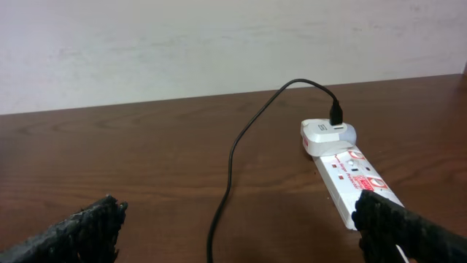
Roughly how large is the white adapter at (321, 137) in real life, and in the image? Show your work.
Real span ≈ 7.1 cm
Edge pixels: (303, 137), (355, 137)
Span in pixels = 355 − 303 = 52 px
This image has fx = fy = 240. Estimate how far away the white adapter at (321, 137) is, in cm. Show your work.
Distance = focal length × real span / span in pixels = 240 × 7.1 / 52 = 32.8 cm
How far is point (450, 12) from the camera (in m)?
0.522
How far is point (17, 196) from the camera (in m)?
0.365
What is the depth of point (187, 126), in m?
0.499
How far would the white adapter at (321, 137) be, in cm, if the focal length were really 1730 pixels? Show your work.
Distance = focal length × real span / span in pixels = 1730 × 7.1 / 52 = 236.2 cm
